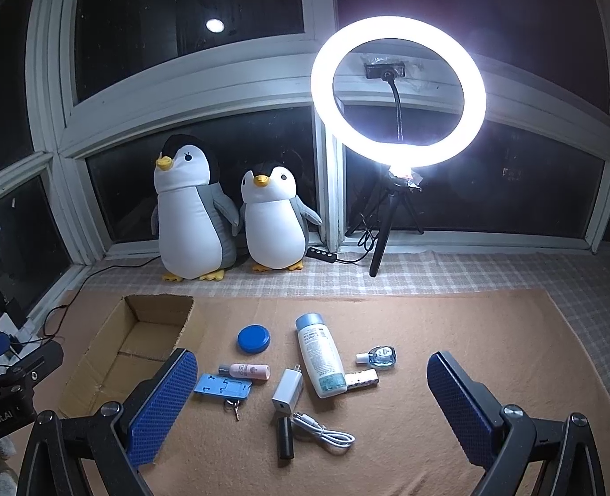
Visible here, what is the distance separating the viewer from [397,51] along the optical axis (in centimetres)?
37.2

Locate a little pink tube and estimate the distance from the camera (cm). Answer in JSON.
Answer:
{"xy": [245, 371], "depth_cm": 33.7}

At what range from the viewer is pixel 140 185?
0.618 metres

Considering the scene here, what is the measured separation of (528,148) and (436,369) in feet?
2.291

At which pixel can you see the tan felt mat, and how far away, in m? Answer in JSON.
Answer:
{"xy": [398, 474], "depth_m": 0.212}

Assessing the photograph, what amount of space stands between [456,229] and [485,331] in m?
0.323

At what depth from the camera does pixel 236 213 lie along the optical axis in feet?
1.755

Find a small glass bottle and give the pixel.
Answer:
(378, 356)

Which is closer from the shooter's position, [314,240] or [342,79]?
[342,79]

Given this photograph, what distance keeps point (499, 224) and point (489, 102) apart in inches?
13.05

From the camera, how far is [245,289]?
52.2 centimetres

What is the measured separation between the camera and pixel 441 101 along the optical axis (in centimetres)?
41.9

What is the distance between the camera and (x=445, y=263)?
0.547m

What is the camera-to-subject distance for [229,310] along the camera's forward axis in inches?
18.50

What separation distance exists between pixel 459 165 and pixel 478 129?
0.233 metres

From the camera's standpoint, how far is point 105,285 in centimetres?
56.5

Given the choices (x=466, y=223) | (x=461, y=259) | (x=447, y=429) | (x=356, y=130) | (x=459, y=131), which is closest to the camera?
(x=447, y=429)

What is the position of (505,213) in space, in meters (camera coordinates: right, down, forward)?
(0.525, -0.104, 0.577)

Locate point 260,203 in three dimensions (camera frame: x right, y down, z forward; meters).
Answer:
(-0.084, -0.084, 0.504)

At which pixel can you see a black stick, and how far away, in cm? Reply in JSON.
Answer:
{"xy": [284, 438], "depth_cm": 25.5}

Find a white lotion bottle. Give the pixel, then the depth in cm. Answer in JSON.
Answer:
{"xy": [320, 360], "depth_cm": 33.0}

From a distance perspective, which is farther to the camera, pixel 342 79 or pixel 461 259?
pixel 461 259

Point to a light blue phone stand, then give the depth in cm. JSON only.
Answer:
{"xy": [222, 387], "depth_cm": 32.2}
